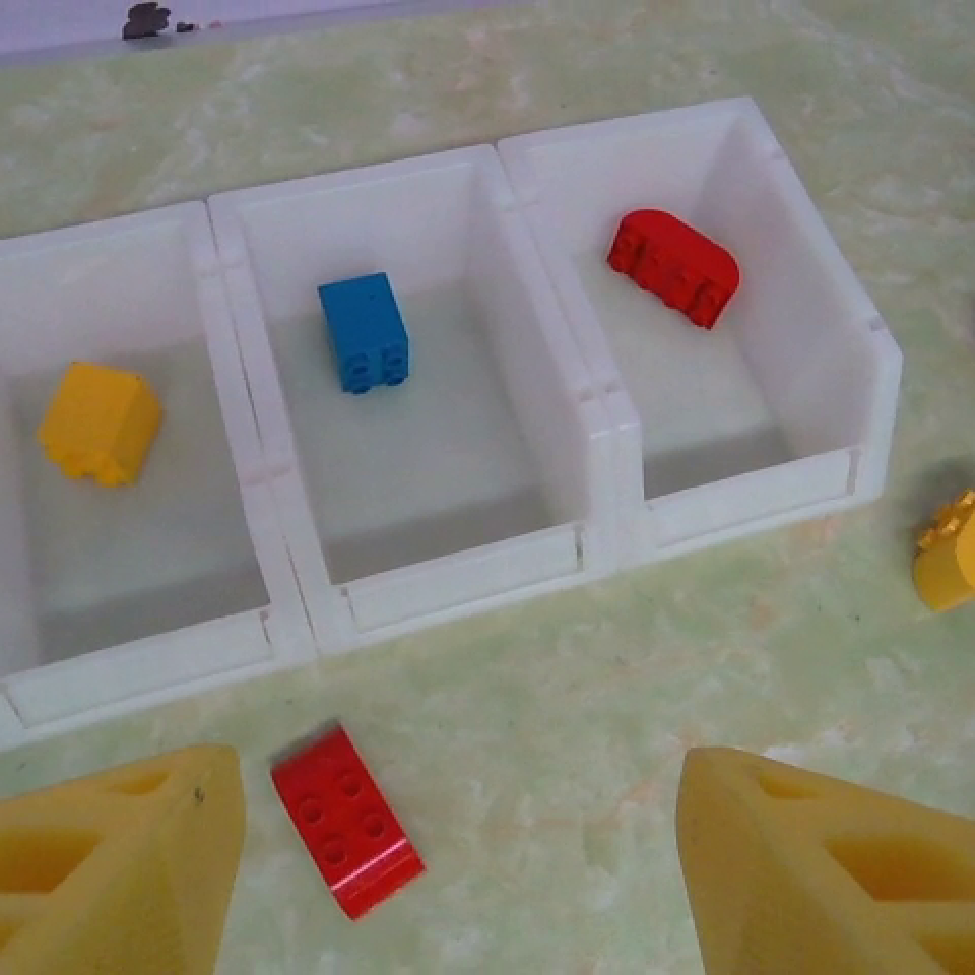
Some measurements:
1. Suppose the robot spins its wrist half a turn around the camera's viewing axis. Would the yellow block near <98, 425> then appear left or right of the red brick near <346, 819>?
right
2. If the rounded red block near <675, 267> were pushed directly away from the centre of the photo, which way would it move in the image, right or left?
right
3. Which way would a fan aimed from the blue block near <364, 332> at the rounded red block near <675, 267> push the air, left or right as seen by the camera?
right
